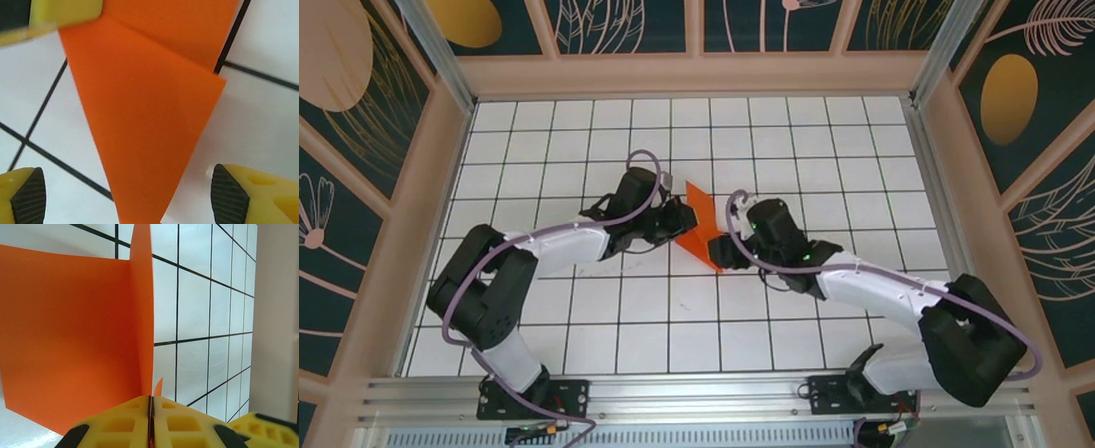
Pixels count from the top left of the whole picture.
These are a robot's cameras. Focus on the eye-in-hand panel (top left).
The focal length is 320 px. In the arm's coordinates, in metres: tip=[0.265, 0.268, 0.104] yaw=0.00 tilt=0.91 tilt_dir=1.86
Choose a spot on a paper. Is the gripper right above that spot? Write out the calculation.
Paper: pixel (162, 31)
Going straight down, the gripper lands at: (173, 187)
Offset right in the picture ≈ 0.006 m, ignoring height (the point only appears left of the landing spot because of the viewpoint)
Offset up in the picture ≈ 0.067 m
Picture right, in the arm's axes = (cos(yaw), sin(yaw)) = (cos(0.00), sin(0.00)) = (1.000, 0.000)
Picture up, in the arm's axes = (-sin(yaw), cos(yaw)) = (0.000, 1.000)
Move = offset right × picture right + offset up × picture up = 0.006 × (1.000, 0.000) + 0.067 × (0.000, 1.000) = (0.006, 0.067) m
Target = tip + move = (0.265, 0.268) + (0.006, 0.067) = (0.271, 0.335) m
Length of the move = √(0.006² + 0.067²) = 0.067 m
Lined up (within 0.02 m)? 0.067 ≥ 0.02, so no
